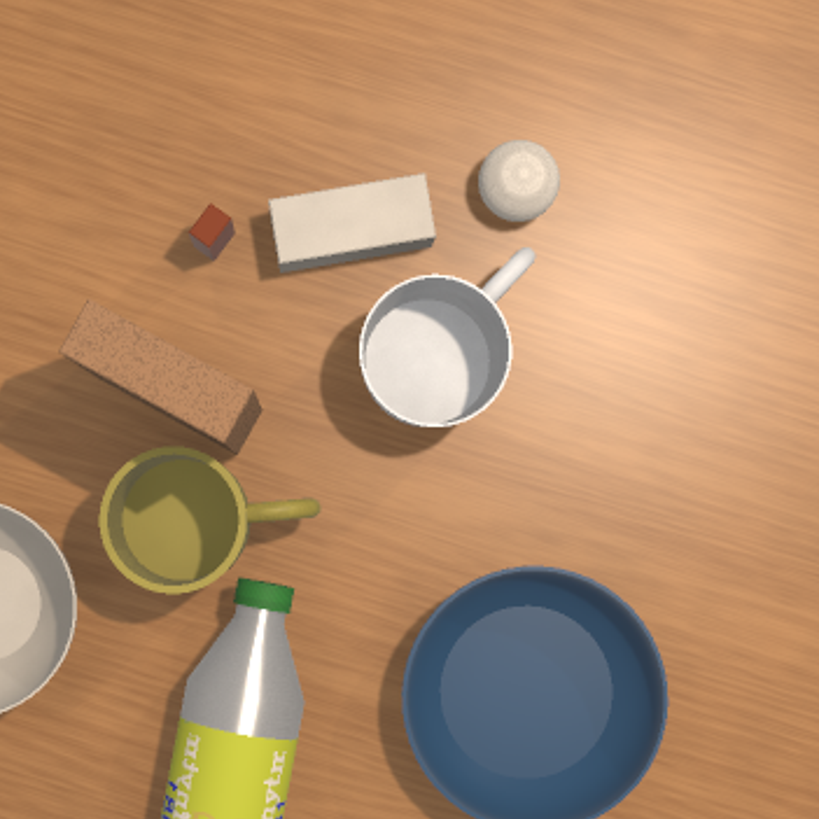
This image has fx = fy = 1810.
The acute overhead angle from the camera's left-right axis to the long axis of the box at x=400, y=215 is 10 deg.
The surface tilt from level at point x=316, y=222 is 0 deg.
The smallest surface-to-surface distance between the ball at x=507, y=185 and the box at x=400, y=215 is 2.8cm.
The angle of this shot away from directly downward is 5 deg.
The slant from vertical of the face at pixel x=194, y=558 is 90 deg.
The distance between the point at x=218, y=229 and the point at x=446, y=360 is 14.4cm.
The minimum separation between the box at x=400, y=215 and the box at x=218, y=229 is 2.0cm.
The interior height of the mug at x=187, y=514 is 6.9cm.
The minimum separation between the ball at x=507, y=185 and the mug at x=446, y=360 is 1.9cm.
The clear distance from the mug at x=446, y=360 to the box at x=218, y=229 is 8.7cm.
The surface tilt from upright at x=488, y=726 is 90 deg.
